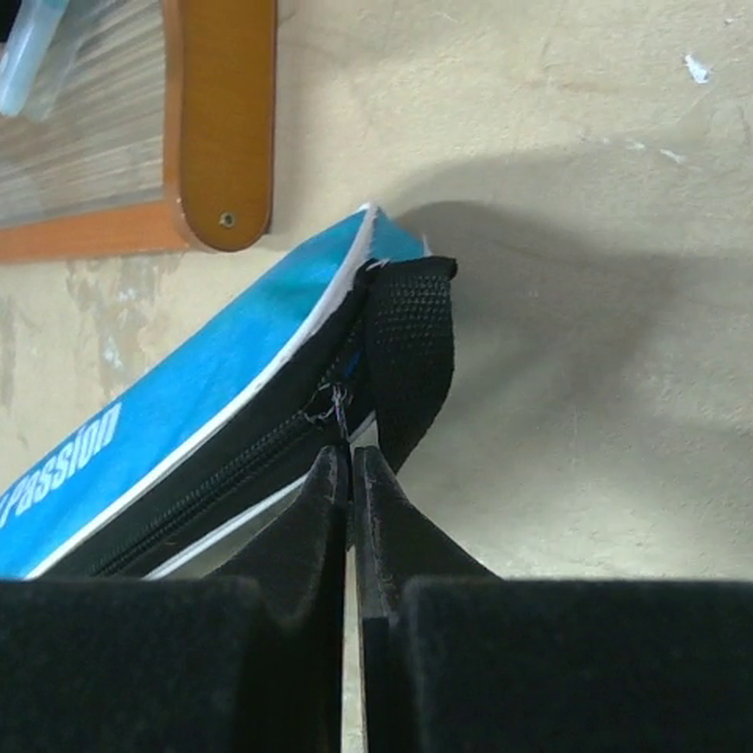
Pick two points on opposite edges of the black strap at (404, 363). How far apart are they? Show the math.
Physical span: about 2.1 cm
Edge pixels: (366, 363), (454, 364)
Span in pixels = sqrt((454 - 366)^2 + (364 - 363)^2) = 88 px
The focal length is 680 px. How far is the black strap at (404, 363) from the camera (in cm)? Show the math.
Depth = focal length * physical span / span in pixels = 680 * 2.1 / 88 = 16.2 cm
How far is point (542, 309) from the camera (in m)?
0.187
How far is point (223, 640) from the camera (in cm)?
3.3
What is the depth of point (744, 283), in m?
0.151
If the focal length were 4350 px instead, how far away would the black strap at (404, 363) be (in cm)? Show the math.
Depth = focal length * physical span / span in pixels = 4350 * 2.1 / 88 = 103.8 cm
